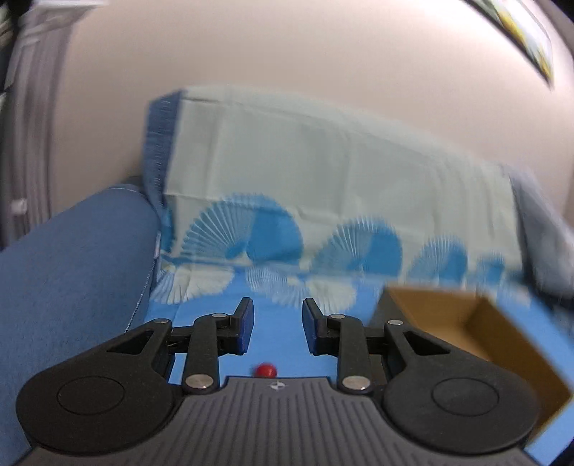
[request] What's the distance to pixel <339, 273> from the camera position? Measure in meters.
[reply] The camera is 0.665 meters from pixel <339, 273>.
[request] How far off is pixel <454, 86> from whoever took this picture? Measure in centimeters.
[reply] It's roughly 72.5 centimeters from the lens.
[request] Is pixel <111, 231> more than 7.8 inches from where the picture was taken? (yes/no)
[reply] Yes.
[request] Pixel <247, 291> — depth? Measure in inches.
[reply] Estimated at 22.0 inches.
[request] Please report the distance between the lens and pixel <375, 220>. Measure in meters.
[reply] Roughly 0.652 meters.
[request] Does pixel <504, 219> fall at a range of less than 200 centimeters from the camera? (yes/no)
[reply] Yes.
